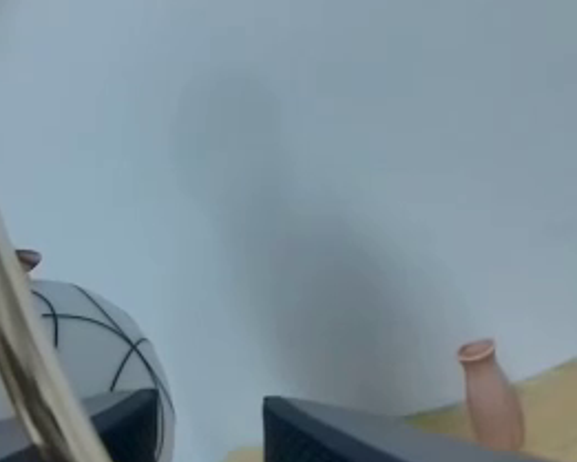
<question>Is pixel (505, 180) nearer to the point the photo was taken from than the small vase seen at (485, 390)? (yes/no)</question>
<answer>no</answer>
